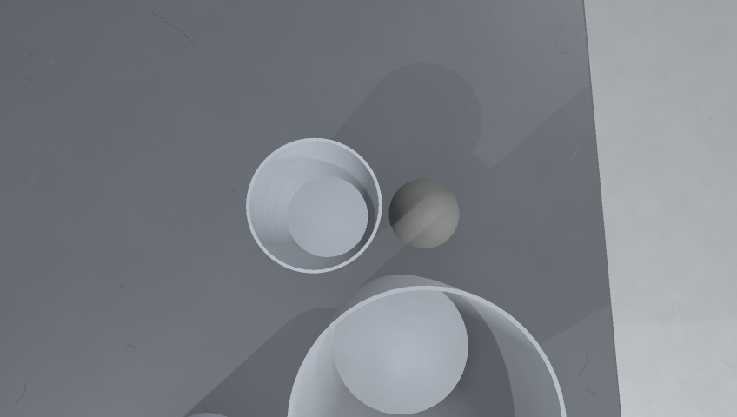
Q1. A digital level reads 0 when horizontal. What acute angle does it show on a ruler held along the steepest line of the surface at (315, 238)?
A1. About 0°.

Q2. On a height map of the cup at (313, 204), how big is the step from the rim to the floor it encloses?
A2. About 80 mm.

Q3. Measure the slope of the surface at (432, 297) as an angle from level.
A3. About 0°.

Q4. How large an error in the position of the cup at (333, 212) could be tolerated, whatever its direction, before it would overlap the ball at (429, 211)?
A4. About 8 mm.

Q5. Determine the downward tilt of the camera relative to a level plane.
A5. About 85°.

